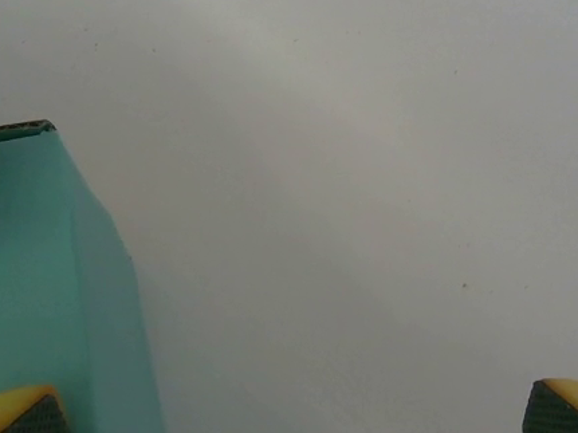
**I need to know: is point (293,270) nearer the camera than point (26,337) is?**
No.

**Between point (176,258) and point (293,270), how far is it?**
4.7 cm.

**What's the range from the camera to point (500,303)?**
21.9 cm.

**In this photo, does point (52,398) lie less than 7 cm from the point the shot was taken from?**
No.

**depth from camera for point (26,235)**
11.2 cm.

